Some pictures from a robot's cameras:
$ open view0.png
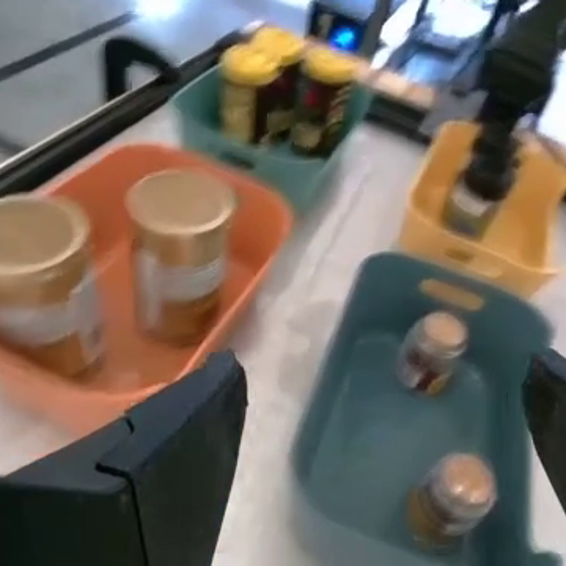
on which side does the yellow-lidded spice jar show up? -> Left
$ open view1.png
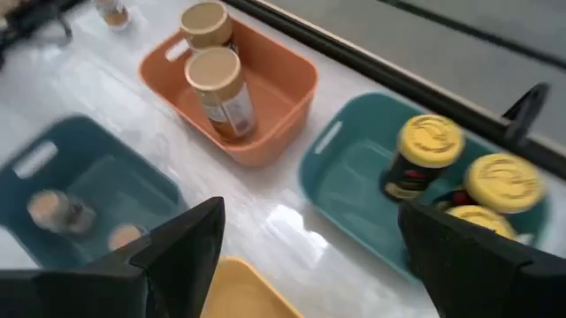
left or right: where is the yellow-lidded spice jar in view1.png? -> Right
